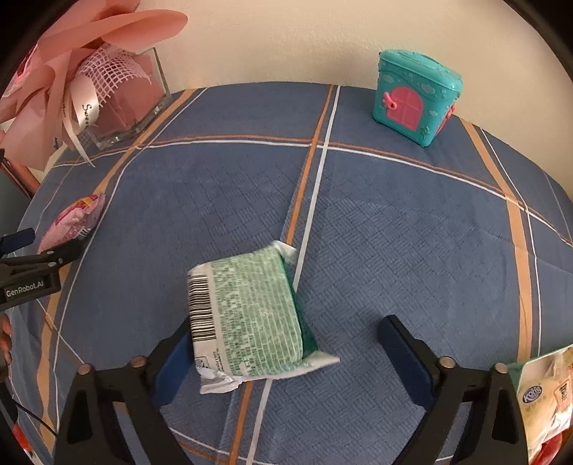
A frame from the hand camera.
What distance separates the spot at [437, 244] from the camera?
5.0in.
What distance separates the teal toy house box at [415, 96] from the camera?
5.4in.
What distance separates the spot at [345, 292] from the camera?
4.7in.
